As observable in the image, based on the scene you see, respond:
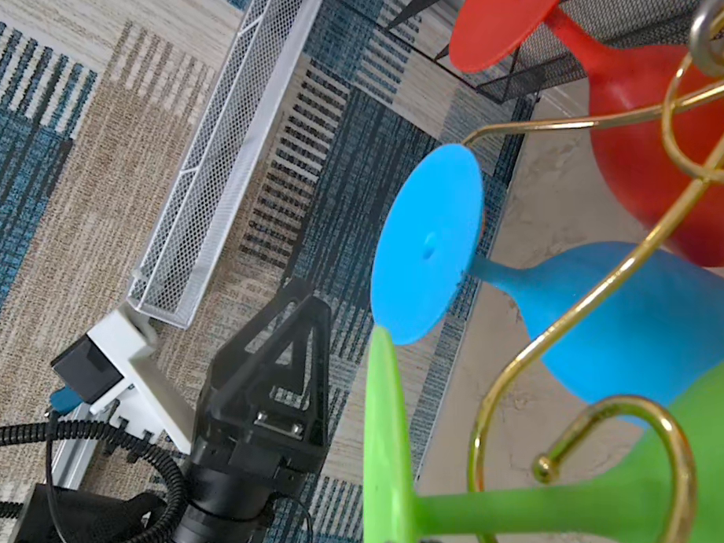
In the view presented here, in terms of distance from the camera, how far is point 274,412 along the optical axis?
0.301m

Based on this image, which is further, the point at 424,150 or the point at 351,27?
the point at 424,150

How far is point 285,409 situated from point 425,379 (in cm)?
49.9

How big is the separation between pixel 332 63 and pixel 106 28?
0.253m

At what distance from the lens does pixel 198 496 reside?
1.040 feet

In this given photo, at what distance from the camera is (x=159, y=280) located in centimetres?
57.1

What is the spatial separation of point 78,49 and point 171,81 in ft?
0.296

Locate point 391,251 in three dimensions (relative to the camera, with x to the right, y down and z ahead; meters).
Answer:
(0.014, -0.008, 0.238)

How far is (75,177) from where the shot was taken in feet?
1.916

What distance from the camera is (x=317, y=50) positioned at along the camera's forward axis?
2.248ft

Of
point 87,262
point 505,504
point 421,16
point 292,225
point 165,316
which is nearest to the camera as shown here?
point 505,504

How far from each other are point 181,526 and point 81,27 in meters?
0.491

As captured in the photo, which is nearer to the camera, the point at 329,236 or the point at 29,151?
the point at 29,151

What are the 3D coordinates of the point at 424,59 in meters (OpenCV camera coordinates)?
(0.091, -0.280, 0.749)

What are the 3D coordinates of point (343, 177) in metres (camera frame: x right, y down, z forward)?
(-0.020, -0.115, 0.709)

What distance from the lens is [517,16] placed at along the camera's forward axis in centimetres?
19.3

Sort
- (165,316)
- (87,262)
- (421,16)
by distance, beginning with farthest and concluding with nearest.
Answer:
(421,16)
(87,262)
(165,316)

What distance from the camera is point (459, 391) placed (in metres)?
0.688

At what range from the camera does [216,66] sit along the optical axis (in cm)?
63.8

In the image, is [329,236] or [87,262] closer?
[87,262]

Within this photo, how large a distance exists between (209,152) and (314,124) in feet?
0.556

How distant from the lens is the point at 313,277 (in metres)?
0.699

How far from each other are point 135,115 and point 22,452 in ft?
1.141
